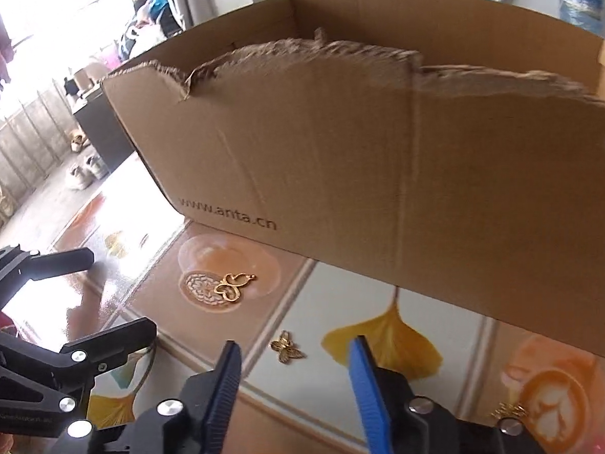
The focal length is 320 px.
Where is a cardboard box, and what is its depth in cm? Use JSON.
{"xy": [398, 178], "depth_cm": 9.4}
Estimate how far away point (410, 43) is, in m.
0.21
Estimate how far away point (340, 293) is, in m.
0.15
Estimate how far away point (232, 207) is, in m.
0.16
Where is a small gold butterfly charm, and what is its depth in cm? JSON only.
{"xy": [287, 348], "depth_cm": 14.0}
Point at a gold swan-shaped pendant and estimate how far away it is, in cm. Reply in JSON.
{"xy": [234, 285], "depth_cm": 16.6}
